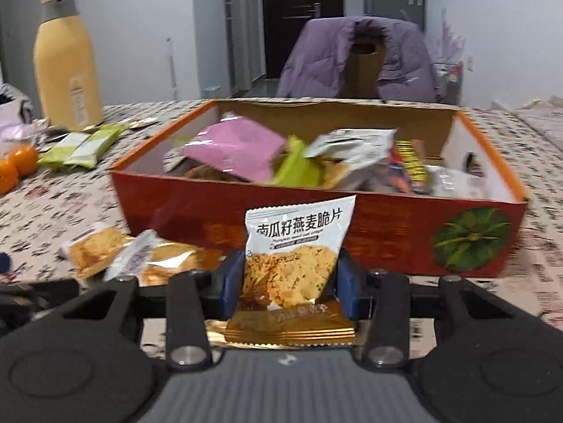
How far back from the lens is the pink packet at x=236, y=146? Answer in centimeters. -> 27.2 cm
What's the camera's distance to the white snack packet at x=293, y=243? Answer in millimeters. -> 145 mm
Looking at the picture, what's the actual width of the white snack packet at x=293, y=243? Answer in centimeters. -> 4.1 cm
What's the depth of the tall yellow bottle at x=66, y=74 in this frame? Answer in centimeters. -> 54.0 cm
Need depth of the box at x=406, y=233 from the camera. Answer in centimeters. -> 21.6 cm
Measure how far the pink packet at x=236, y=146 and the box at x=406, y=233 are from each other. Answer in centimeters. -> 14.9 cm
